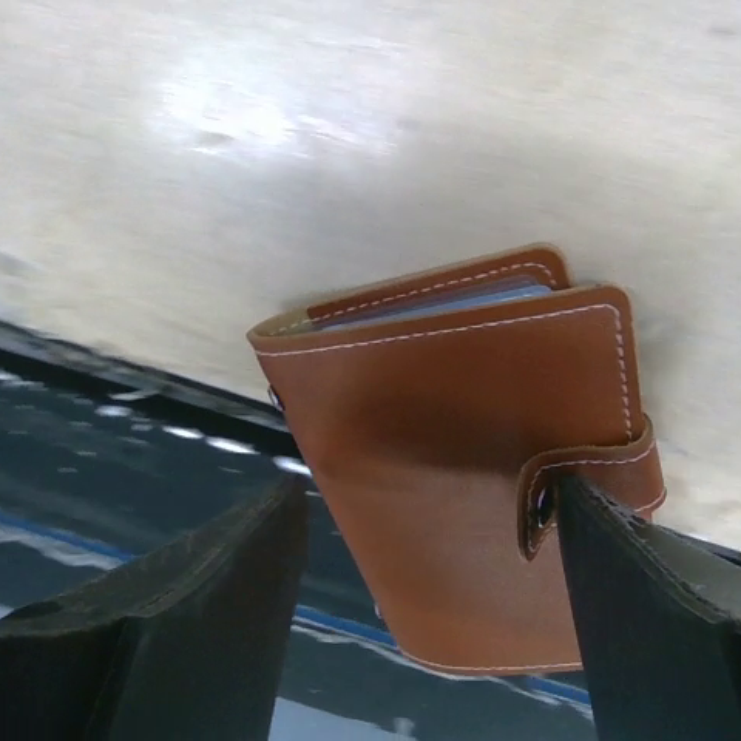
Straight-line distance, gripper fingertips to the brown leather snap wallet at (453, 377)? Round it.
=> ~0.03 m.
